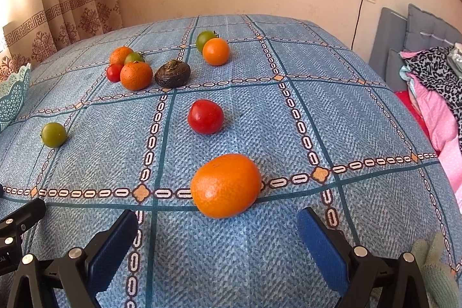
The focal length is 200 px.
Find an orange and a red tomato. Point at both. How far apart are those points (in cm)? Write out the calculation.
Orange: pixel (225, 186), depth ≈ 10.2 cm
Red tomato: pixel (206, 117), depth ≈ 14.9 cm
Difference across the image ≈ 4.6 cm
Depth difference = 14.9 - 10.2 = 4.7 cm
Total distance = sqrt(difference across the image^2 + depth difference^2) = sqrt(4.6^2 + 4.7^2) = 6.6 cm
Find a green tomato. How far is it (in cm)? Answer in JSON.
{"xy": [54, 135], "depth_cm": 15.2}
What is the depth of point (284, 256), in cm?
9.8
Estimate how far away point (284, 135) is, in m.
0.15
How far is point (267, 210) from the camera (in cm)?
11.6
